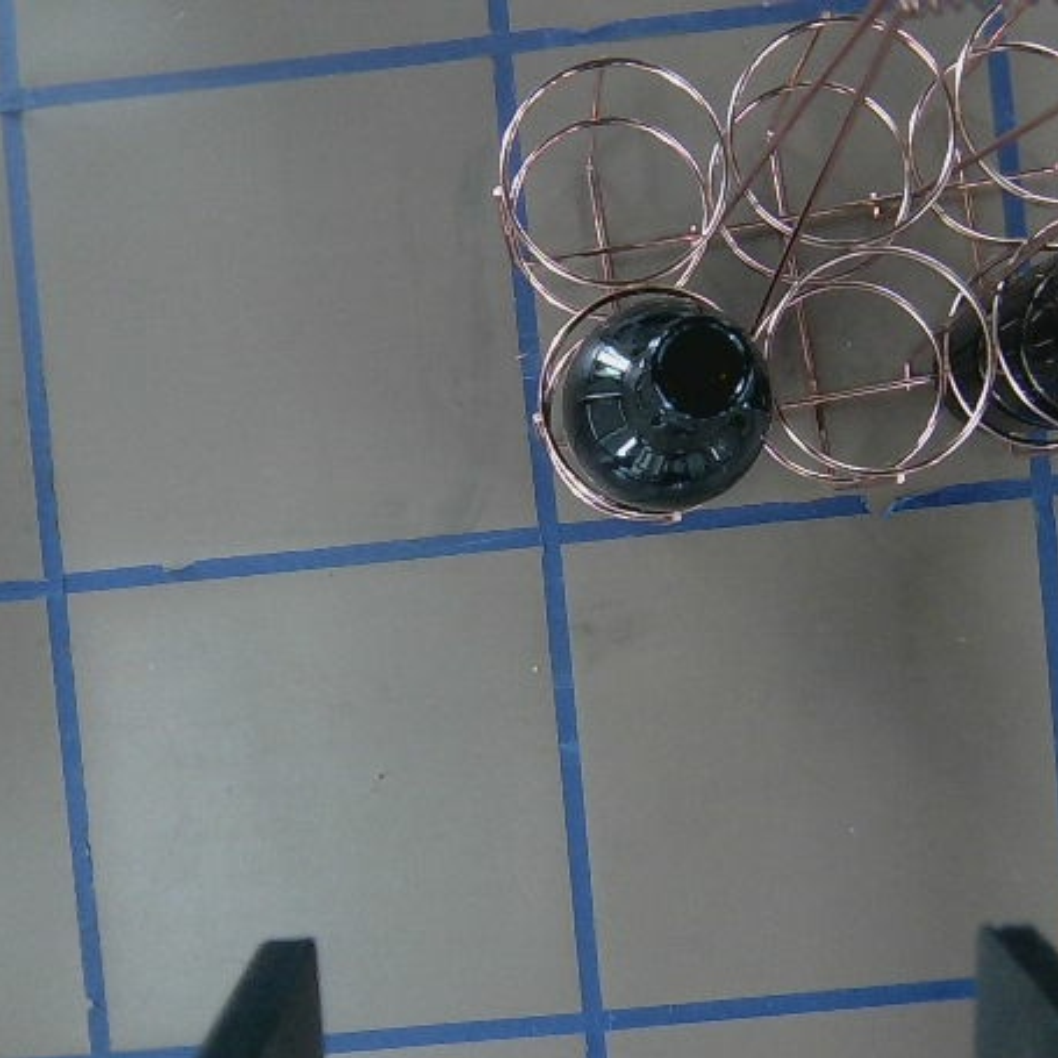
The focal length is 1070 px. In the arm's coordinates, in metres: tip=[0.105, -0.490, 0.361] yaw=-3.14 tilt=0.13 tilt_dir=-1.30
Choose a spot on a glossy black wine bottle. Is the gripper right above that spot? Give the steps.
Glossy black wine bottle: at (666, 401)
Spot straight below the gripper: (616, 701)
Offset right in the image ≈ 0.011 m
Offset up in the image ≈ 0.101 m
Image right, in the arm's axes = (cos(yaw), sin(yaw)) = (cos(-3.14), sin(-3.14)) = (-1.000, -0.002)
Image up, in the arm's axes = (-sin(yaw), cos(yaw)) = (0.002, -1.000)
Move = offset right * image right + offset up * image up = 0.011 * (-1.000, -0.002) + 0.101 * (0.002, -1.000) = (-0.011, -0.101) m
Target = tip + move = (0.105, -0.490) + (-0.011, -0.101) = (0.094, -0.591) m
Distance to move = sqrt((-0.011)^2 + (-0.101)^2) = 0.102 m
Lined up (within 0.02 m)? 0.102 >= 0.02, so no
